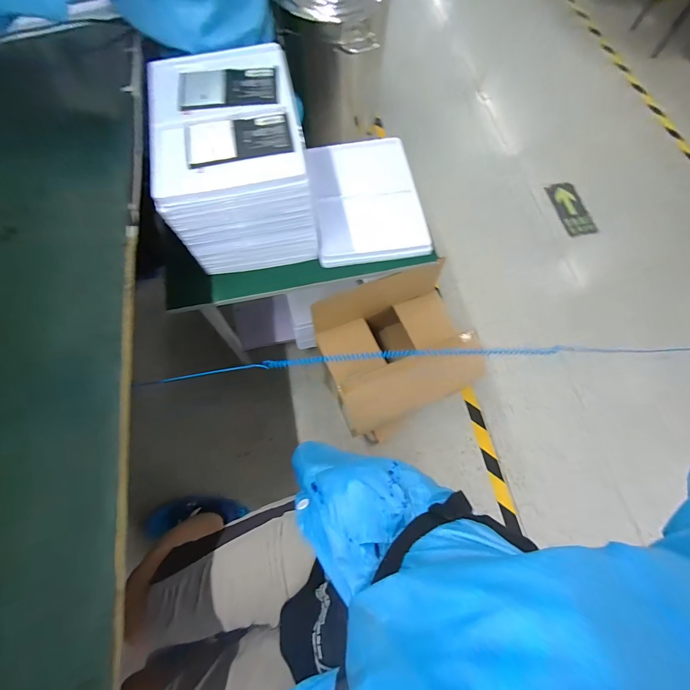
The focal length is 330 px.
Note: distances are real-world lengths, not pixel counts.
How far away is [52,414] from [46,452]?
0.277ft

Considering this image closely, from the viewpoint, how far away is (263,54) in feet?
1.996

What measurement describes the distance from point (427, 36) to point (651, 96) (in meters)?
1.237

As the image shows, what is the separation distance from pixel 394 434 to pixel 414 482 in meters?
0.587

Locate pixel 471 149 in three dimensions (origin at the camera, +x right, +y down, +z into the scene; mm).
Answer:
(541, -836, 1419)

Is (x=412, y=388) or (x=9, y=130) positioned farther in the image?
(x=412, y=388)

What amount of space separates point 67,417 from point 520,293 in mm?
1533

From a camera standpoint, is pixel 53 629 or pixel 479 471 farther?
pixel 479 471

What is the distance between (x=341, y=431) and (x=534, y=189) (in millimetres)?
1310

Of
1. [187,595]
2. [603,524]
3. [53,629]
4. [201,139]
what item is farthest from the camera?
[603,524]

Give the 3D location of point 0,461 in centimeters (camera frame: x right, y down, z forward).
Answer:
(-68.6, 23.2, 66.0)

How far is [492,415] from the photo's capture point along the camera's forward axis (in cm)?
111.2

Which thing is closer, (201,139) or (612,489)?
(201,139)

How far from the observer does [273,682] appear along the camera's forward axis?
1.495 feet

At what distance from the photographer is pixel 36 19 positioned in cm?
49.6

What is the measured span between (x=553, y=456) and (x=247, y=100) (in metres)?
1.241

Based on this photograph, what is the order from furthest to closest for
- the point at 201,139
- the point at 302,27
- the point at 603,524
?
the point at 302,27
the point at 603,524
the point at 201,139

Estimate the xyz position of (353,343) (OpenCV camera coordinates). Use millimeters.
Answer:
(22, -5, 843)

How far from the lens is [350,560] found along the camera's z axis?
40.1 centimetres

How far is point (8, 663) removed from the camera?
588 mm

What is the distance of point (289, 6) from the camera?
111.7cm

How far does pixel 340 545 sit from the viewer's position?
41.1 cm

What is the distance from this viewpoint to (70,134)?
75.5 cm
